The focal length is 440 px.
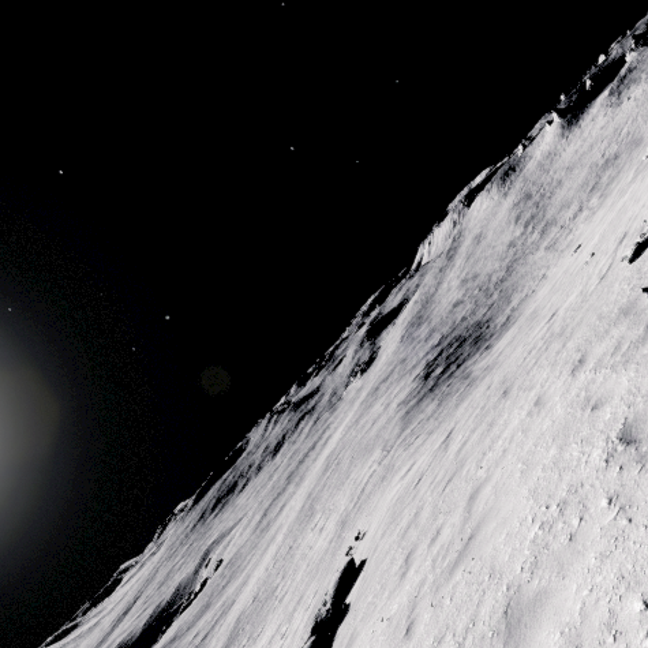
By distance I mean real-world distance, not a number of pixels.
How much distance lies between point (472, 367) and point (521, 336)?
7.47 m

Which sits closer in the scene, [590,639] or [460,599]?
[590,639]

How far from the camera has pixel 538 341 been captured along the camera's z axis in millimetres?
14163

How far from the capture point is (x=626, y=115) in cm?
5913

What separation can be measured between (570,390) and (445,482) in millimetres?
4600

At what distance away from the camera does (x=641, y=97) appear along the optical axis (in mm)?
57907

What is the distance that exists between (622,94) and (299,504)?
7475 cm

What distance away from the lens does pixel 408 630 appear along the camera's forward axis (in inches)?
242

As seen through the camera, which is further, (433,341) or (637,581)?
(433,341)

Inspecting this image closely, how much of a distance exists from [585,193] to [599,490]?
56926 millimetres

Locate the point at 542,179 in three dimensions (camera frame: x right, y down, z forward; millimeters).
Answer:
(39036, -25309, 83230)

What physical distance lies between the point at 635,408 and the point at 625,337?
2.35 metres

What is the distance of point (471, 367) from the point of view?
27280 mm

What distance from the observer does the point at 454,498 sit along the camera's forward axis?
29.4ft

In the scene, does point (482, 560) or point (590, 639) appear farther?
point (482, 560)

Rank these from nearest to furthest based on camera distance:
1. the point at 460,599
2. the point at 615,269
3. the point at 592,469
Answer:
the point at 592,469, the point at 460,599, the point at 615,269

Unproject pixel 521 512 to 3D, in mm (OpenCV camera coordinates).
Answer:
(2550, 2453, 5548)

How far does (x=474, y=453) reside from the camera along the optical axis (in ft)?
33.4

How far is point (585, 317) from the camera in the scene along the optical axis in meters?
10.1

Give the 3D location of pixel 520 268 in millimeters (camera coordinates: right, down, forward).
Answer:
(21771, -5866, 50461)

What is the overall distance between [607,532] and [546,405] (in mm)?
4497

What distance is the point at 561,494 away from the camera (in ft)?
16.1

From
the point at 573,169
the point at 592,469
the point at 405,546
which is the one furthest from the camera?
the point at 573,169
